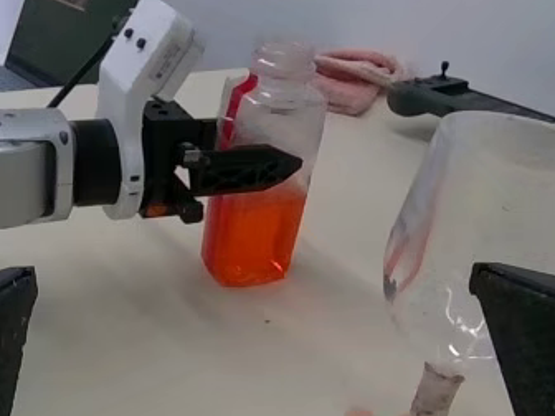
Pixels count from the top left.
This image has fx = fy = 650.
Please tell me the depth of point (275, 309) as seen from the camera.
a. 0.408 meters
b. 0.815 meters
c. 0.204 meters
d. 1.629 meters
a.
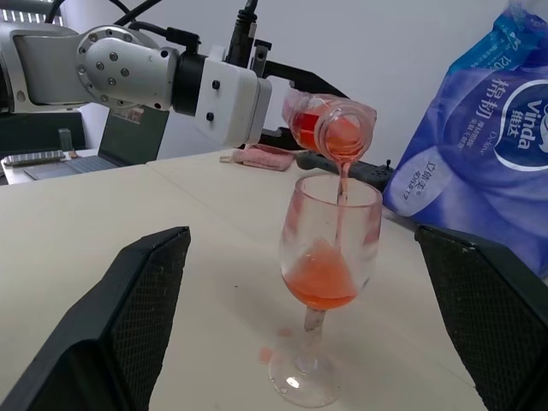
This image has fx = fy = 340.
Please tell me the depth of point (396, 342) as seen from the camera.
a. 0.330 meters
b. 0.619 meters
a.
